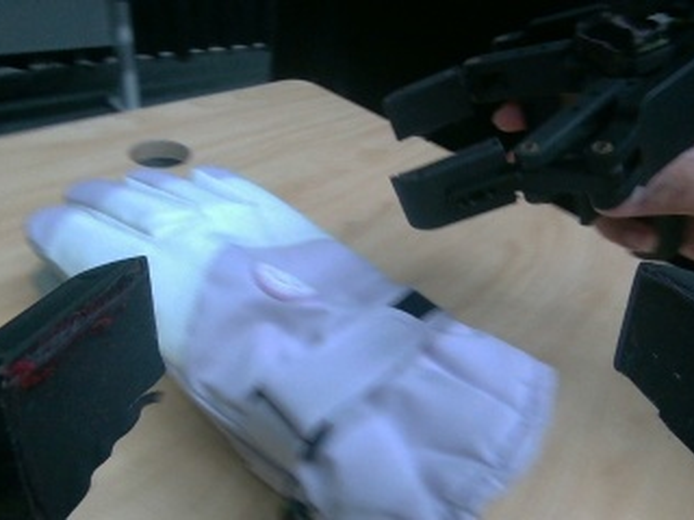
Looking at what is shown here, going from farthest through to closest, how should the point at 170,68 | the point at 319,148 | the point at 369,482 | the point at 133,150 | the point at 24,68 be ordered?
the point at 170,68, the point at 24,68, the point at 319,148, the point at 133,150, the point at 369,482

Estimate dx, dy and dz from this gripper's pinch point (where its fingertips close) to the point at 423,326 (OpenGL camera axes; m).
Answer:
(0.023, -0.019, -0.078)

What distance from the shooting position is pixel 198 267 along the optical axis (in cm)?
19.7

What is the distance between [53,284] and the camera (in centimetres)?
27.2

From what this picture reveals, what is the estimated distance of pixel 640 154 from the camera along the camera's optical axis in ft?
0.50

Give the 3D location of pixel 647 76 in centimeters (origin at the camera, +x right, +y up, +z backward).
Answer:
(10.0, 6.1, -15.7)

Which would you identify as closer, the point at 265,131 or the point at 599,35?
the point at 599,35

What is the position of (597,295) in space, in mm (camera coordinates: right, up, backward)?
(187, -27, -352)

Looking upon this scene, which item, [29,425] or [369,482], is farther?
[369,482]

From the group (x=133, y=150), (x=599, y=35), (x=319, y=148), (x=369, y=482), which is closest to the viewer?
(x=369, y=482)

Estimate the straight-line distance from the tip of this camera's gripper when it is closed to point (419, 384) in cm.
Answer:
6.9

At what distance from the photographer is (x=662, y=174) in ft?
0.55

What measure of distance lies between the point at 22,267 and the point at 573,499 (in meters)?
0.33

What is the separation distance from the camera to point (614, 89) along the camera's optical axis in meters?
0.16

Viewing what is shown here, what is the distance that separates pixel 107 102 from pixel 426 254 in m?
1.82

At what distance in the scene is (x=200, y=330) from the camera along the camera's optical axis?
186 mm

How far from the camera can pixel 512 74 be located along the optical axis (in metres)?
0.21

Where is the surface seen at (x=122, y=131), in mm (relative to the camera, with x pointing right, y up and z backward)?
(-202, 116, -420)

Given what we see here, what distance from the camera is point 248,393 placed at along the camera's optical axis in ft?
0.57

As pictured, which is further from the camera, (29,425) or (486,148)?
(486,148)

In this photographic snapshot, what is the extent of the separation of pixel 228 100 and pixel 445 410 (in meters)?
0.45

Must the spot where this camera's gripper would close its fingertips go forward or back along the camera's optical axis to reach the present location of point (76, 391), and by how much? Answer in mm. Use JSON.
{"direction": "back", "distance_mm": 50}

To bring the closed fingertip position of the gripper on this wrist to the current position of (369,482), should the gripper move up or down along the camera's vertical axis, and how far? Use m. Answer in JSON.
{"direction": "down", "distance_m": 0.065}

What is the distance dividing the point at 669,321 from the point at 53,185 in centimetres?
38.4

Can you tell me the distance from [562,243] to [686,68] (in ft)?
0.87

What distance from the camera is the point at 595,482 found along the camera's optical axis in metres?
0.23

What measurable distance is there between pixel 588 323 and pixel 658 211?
0.17 metres
